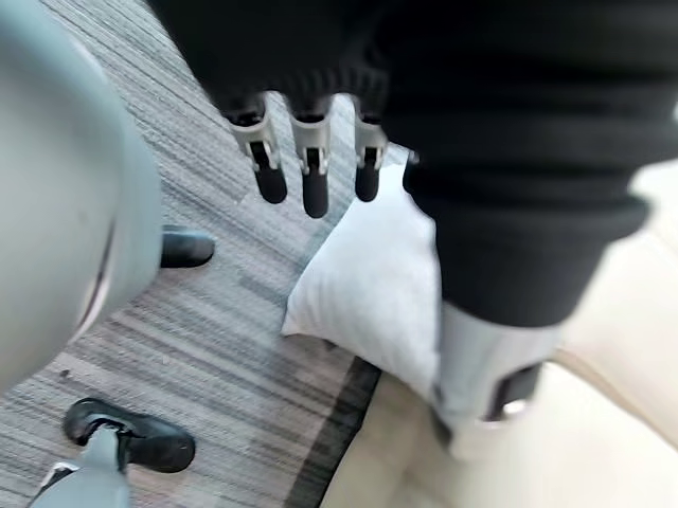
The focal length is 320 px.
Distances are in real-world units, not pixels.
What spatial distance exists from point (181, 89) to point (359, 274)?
1.468 ft

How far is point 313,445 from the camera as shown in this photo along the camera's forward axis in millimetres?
612

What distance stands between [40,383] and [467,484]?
1.919 ft

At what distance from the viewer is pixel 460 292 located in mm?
70

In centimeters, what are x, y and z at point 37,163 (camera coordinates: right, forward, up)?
(-14.7, 14.9, 4.6)

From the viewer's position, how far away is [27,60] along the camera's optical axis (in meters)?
0.137

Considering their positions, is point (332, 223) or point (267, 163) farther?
point (332, 223)

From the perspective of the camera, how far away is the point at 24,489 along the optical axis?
16.99 inches

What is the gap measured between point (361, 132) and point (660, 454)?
1.889 feet

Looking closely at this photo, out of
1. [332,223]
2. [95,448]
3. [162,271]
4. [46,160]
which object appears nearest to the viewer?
[46,160]

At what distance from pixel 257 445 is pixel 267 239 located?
37.1 cm

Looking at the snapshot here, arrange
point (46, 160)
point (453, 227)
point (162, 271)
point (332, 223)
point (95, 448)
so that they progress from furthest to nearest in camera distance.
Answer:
point (332, 223) > point (162, 271) > point (95, 448) > point (46, 160) > point (453, 227)

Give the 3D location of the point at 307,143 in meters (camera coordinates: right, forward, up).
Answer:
(-0.019, 0.146, 0.054)

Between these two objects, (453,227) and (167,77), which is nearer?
(453,227)

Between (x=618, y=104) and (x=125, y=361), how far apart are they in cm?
62.1

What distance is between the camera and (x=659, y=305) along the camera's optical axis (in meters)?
0.416

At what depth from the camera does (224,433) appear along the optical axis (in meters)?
0.549

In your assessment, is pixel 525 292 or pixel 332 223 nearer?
pixel 525 292

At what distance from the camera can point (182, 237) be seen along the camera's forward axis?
20.15 inches

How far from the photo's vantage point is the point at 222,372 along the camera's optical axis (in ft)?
1.816

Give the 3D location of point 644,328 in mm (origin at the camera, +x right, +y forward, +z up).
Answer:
(368, 399, -84)

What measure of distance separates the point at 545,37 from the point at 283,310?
59.4 centimetres

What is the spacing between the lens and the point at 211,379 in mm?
545
